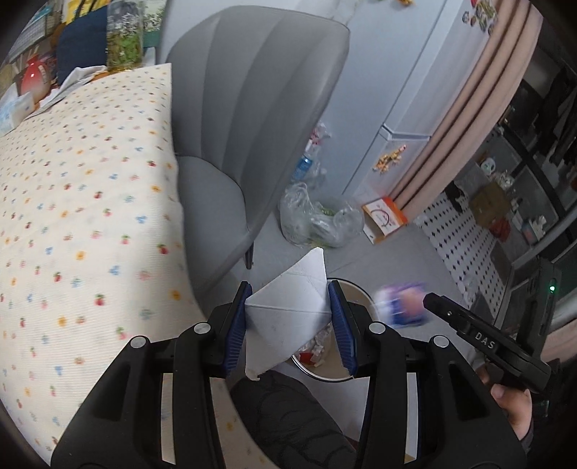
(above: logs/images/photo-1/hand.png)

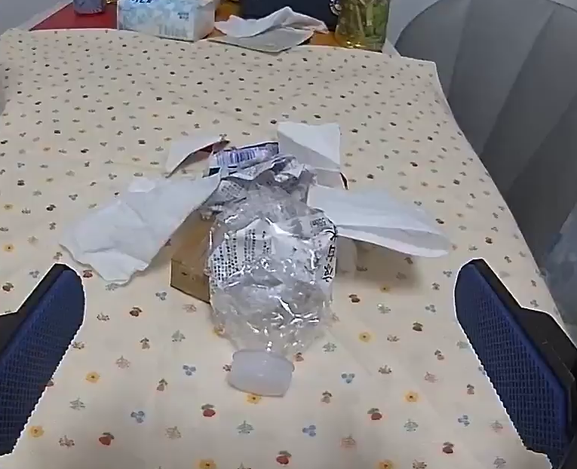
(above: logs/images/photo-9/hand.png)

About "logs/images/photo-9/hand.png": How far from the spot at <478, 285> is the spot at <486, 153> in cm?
About 79.2 centimetres
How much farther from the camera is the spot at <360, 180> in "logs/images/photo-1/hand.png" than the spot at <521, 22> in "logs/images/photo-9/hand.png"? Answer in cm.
20.5 centimetres
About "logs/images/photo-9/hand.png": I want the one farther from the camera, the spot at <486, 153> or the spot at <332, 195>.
The spot at <486, 153>
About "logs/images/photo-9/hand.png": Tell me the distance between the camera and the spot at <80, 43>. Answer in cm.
About 59.5 centimetres
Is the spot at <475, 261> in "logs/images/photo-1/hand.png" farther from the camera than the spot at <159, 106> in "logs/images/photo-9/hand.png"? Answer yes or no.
Yes
